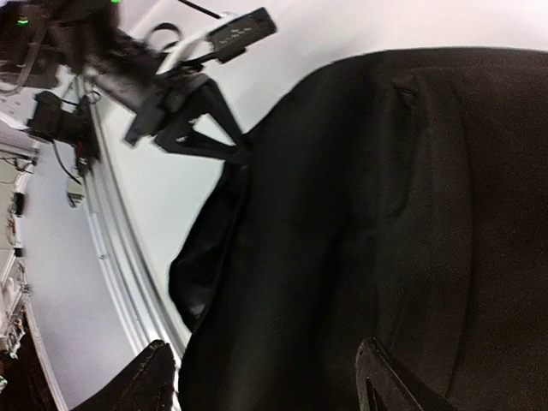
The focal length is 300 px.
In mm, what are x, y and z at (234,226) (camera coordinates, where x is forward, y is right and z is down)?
(272, -31, 19)

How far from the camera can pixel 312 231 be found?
23.0 cm

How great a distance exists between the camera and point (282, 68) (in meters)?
0.34

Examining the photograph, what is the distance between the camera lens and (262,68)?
1.168ft

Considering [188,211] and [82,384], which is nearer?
[188,211]

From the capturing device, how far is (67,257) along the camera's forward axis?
0.50 m

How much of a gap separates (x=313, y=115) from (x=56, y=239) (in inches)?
23.79

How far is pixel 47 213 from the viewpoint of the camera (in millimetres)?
570

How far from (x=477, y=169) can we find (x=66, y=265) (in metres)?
0.67

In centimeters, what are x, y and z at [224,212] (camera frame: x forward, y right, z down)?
(28.6, -4.2, 0.6)

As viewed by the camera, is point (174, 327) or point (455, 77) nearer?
point (455, 77)

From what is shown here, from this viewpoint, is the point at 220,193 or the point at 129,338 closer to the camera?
the point at 220,193

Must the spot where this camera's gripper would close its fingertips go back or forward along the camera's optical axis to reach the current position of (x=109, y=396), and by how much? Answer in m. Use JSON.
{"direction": "back", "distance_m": 0.037}

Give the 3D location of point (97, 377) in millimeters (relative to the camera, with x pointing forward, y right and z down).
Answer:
(426, -320, 321)

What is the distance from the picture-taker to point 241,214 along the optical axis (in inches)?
10.65

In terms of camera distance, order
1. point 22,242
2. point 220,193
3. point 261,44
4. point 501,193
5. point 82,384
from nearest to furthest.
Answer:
point 501,193 → point 220,193 → point 261,44 → point 82,384 → point 22,242

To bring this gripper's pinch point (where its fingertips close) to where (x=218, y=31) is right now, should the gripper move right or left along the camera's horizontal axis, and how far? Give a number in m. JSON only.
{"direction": "left", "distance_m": 0.039}

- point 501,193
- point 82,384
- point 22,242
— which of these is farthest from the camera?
point 22,242

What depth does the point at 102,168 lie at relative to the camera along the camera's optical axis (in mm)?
473

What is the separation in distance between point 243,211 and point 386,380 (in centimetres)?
21.7

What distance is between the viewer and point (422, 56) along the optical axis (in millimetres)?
213

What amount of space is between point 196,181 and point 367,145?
0.764ft

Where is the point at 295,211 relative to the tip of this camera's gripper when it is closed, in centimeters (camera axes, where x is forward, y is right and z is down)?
(13.9, 2.0, -4.7)

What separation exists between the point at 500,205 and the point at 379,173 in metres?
0.10

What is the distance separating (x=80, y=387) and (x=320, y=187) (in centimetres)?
63.3

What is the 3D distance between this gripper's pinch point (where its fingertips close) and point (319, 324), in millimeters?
137

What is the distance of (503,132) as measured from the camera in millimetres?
162
